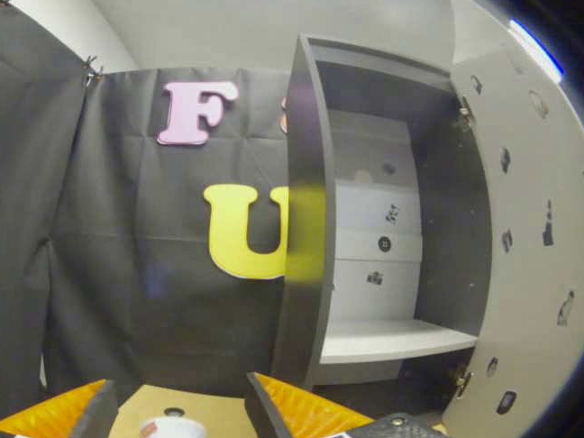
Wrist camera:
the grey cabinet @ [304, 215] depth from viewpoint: 567 mm
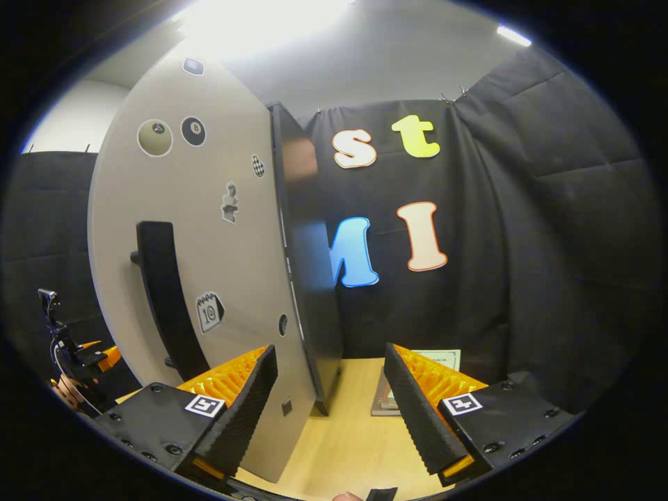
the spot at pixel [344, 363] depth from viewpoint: 716 mm
